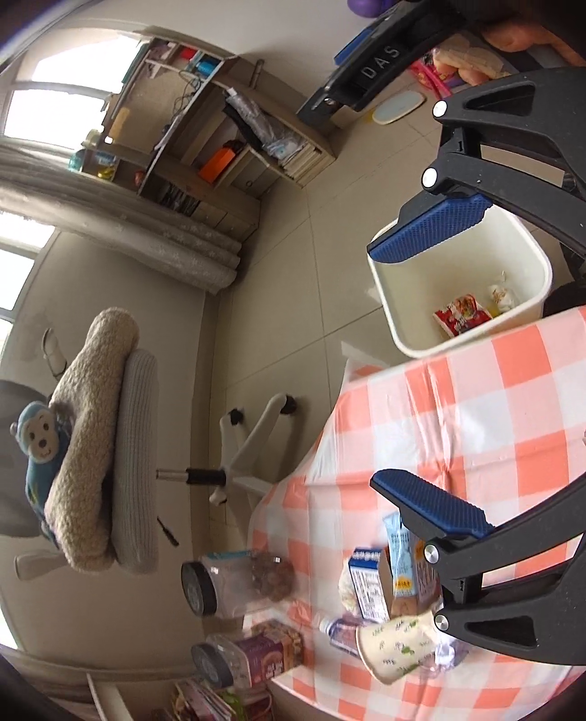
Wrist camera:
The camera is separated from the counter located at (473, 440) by 9 in.
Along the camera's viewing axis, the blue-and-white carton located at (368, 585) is 9 in out.
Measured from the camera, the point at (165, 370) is 48 in away.
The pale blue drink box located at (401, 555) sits 8 in from the camera.
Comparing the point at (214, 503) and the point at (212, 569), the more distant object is the point at (214, 503).
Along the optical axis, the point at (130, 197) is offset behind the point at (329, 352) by 8 in.
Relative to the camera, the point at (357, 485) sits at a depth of 13 in.
